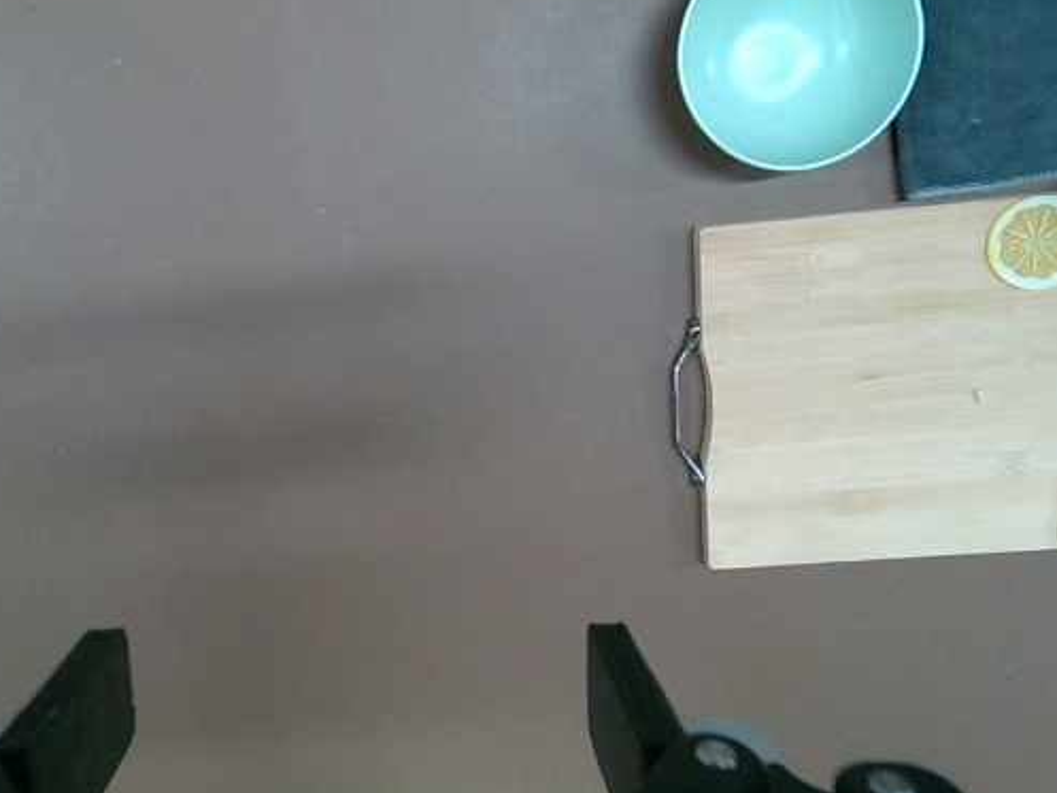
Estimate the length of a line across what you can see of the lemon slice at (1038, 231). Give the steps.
Real size ≈ 5.7 cm
Edges: (1038, 196), (1038, 288)
Size in pixels = 288 - 196 = 92 px
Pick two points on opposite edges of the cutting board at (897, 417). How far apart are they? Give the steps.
Real size ≈ 23.3 cm
Edges: (886, 212), (905, 555)
Size in pixels = √((905 - 886)² + (555 - 212)²) = 344 px
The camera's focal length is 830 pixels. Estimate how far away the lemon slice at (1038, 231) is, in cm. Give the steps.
Depth = focal length · real size / size in pixels = 830 · 5.7 / 92 = 51.4 cm
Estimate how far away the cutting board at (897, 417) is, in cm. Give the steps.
Depth = focal length · real size / size in pixels = 830 · 23.3 / 344 = 56.2 cm
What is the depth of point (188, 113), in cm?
53.8
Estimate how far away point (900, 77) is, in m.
0.46
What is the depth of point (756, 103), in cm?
50.0
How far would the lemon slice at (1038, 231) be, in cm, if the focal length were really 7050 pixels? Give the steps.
Depth = focal length · real size / size in pixels = 7050 · 5.7 / 92 = 436.8 cm
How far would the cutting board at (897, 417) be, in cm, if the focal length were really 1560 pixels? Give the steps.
Depth = focal length · real size / size in pixels = 1560 · 23.3 / 344 = 105.7 cm
